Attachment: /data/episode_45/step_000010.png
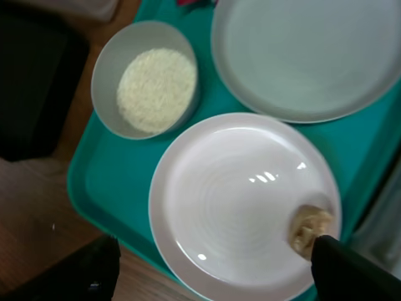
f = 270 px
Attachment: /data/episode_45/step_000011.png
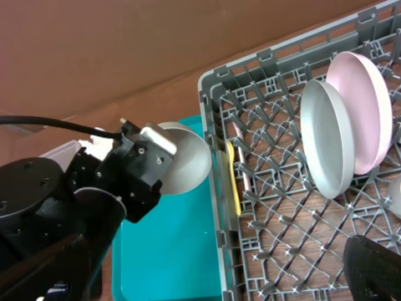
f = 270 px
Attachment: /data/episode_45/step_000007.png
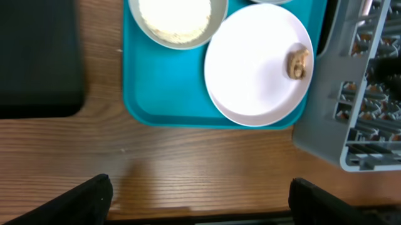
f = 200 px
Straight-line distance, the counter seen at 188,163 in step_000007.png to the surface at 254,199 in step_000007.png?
Just about 161 mm.
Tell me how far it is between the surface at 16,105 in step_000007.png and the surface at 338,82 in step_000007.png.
Just about 458 mm.
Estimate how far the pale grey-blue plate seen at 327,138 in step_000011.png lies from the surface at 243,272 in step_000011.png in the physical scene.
Approximately 287 mm.
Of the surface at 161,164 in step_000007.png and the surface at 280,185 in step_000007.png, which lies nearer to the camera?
I'd say the surface at 161,164 in step_000007.png.
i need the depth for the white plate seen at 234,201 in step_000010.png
About 279 mm from the camera.
